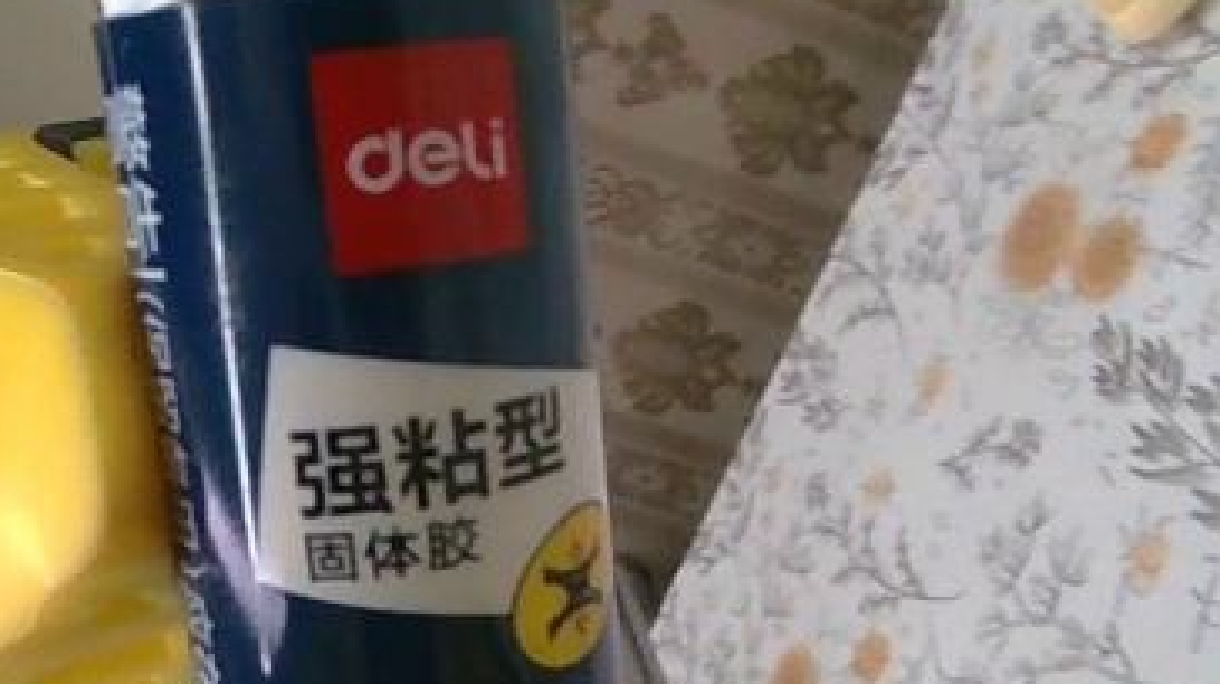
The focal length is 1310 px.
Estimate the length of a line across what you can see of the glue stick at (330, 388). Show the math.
True size ≈ 2.3 cm
Edges: (158, 407), (591, 360)
Size in the image = √((591 - 158)² + (407 - 360)²) = 436 px
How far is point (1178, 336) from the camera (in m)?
0.38
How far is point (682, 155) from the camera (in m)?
0.67
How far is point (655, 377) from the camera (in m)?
0.71
